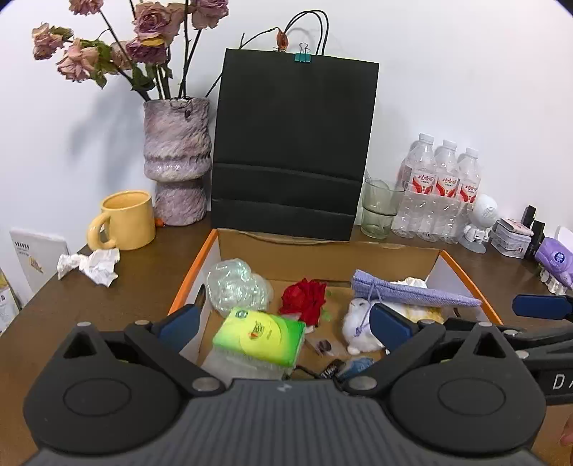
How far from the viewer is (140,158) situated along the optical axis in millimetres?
537

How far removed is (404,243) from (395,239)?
0.02m

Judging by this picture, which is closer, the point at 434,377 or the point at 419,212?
the point at 434,377

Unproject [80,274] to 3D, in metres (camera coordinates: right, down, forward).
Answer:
(-0.317, 0.052, 0.325)

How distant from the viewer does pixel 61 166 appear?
54.1cm

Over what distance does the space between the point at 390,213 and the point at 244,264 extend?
0.35 m

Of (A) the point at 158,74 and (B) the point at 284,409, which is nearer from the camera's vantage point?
(B) the point at 284,409

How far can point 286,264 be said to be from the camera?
14.15 inches

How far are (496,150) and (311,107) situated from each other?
0.48 metres

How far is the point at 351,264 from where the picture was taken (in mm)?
359

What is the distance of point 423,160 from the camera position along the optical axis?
475mm

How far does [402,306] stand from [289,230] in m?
0.26

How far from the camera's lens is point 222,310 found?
27.3 centimetres

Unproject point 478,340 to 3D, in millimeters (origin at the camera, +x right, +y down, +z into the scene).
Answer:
(65, 34, 69)

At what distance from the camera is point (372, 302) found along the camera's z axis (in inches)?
10.69

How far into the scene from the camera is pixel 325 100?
377mm

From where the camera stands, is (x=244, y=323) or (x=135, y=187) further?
(x=135, y=187)
